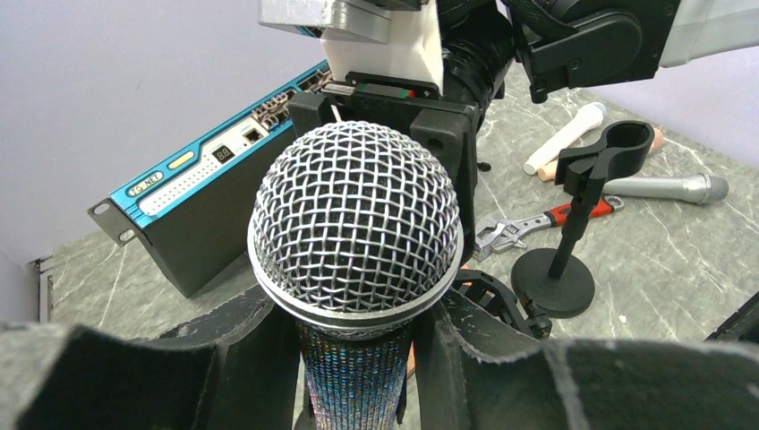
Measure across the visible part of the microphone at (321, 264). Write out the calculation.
True size ≈ 4.6 cm
Opposite edges: (248, 233), (426, 308)
Size in pixels = √((426 − 248)² + (308 − 233)²) = 193 px
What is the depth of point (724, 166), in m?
0.673
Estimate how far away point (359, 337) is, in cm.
7.4
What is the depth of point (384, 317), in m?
0.088
